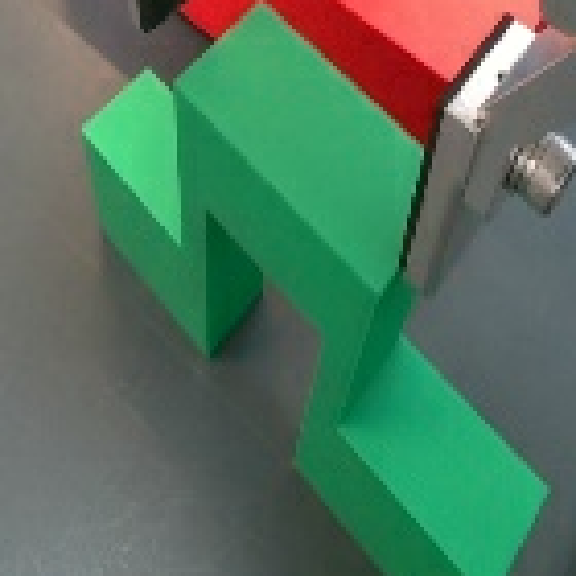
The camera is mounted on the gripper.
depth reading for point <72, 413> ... 0.218 m
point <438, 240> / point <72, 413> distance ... 0.144 m
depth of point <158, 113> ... 0.213 m
